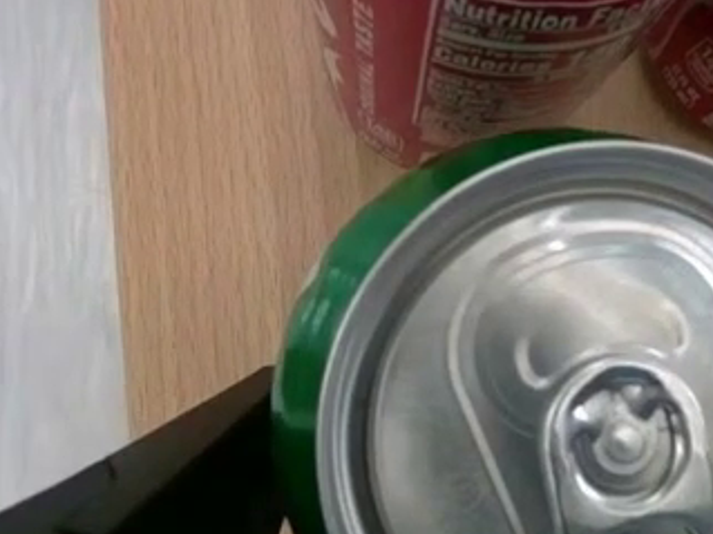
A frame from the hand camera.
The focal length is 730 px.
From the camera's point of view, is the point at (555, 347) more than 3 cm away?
yes
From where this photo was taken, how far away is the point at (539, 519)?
7.4 cm
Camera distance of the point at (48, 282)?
24.2 cm
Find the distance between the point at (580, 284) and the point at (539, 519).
2.5 cm
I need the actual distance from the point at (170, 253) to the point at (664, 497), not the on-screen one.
14.2 cm
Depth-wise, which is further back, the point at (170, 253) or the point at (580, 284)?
the point at (170, 253)
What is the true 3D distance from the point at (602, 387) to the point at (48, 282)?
20.7 cm
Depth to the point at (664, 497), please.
7.2 cm
